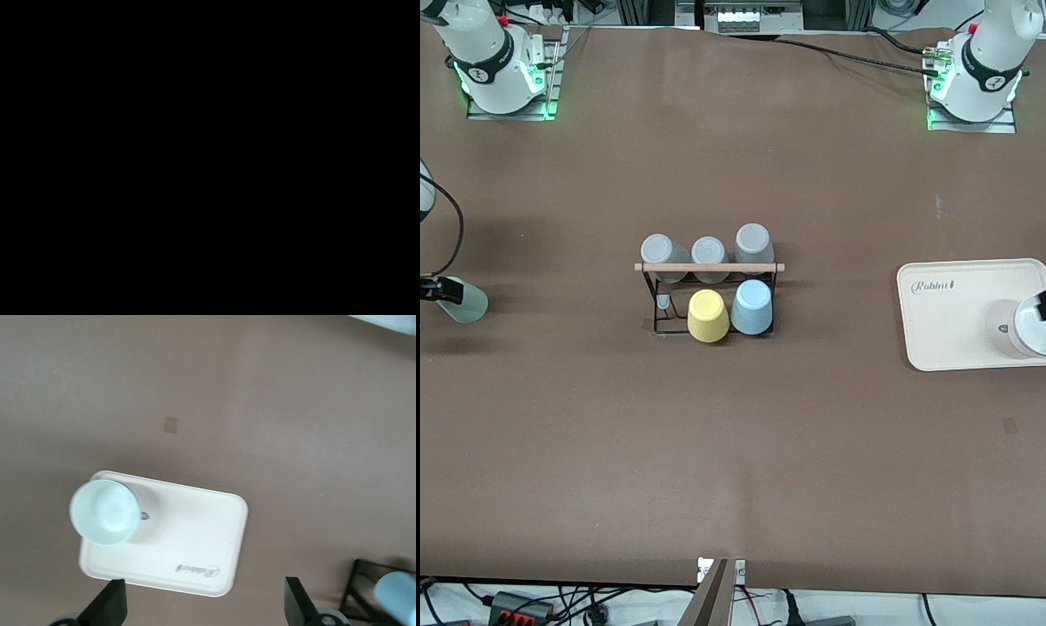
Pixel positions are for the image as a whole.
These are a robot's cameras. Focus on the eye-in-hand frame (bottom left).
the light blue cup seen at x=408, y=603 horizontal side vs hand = right
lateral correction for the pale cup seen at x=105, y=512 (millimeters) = left by 214
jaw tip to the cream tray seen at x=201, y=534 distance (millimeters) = 377
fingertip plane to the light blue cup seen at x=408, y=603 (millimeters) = 247
